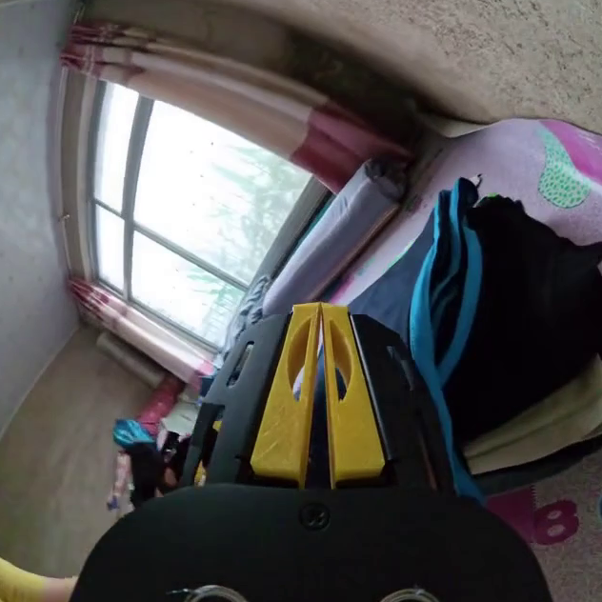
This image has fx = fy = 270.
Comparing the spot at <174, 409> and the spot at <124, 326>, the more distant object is the spot at <174, 409>.
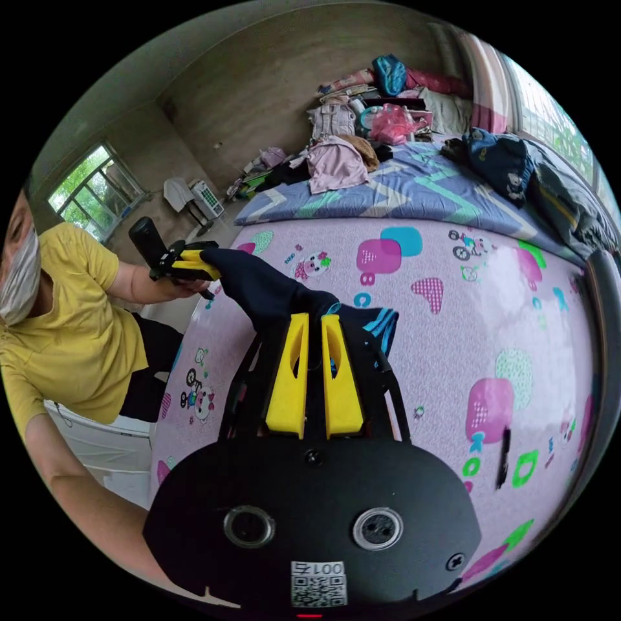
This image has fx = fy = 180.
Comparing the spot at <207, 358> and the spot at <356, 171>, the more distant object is the spot at <356, 171>.
